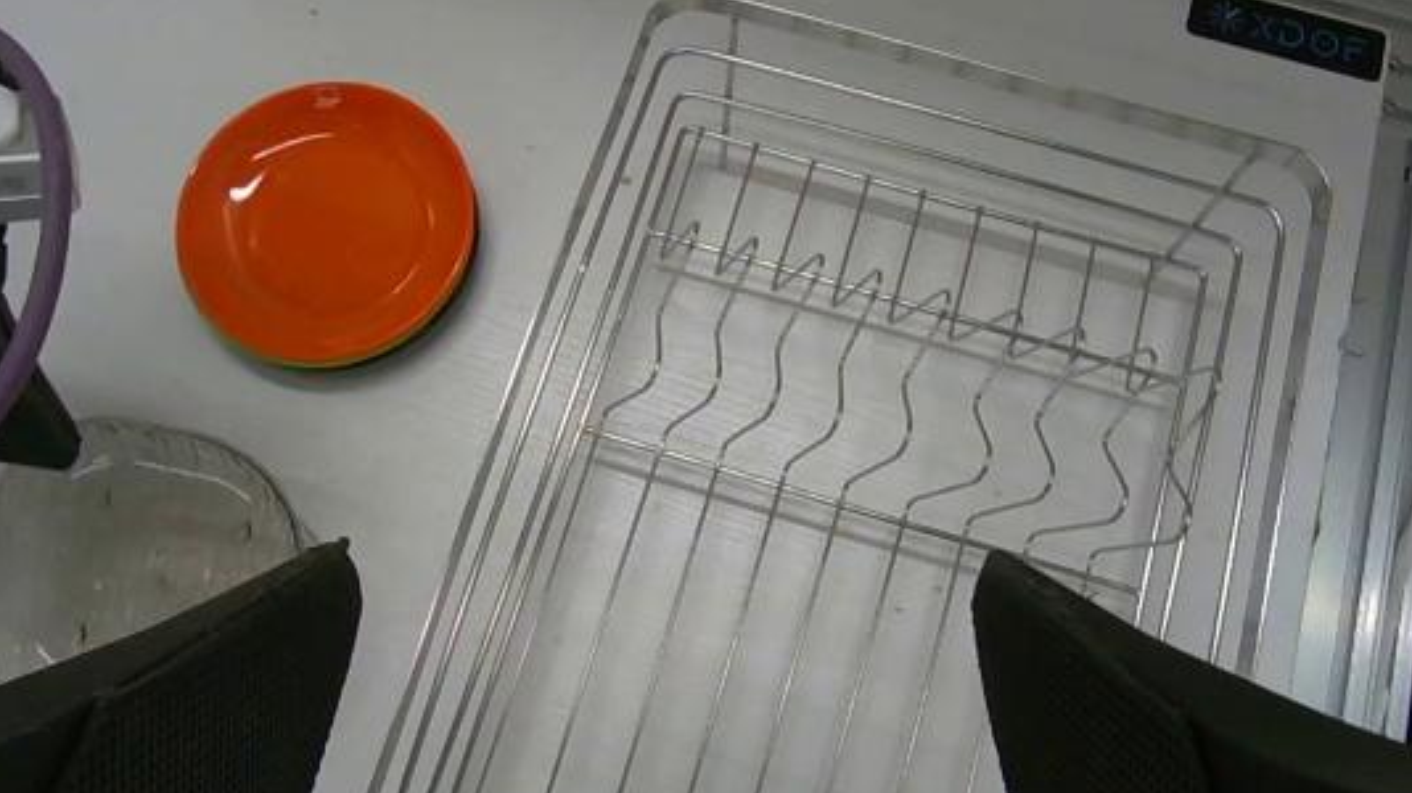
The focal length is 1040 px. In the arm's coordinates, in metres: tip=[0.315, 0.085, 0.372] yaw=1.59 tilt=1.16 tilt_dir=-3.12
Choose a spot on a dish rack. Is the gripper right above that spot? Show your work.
Dish rack: at (897, 310)
Where the gripper would land: (701, 690)
Offset right in the picture ≈ 0.101 m
Offset up in the picture ≈ 0.194 m
Picture right, in the arm's axes = (cos(yaw), sin(yaw)) = (cos(1.59), sin(1.59)) = (-0.019, 1.000)
Picture up, in the arm's axes = (-sin(yaw), cos(yaw)) = (-1.000, -0.019)
Move = offset right × picture right + offset up × picture up = 0.101 × (-0.019, 1.000) + 0.194 × (-1.000, -0.019) = (-0.196, 0.097) m
Target = tip + move = (0.315, 0.085) + (-0.196, 0.097) = (0.119, 0.182) m
Distance to move = √((-0.196)² + 0.097²) = 0.219 m
Lined up (within 0.02 m)? 0.219 ≥ 0.02, so no
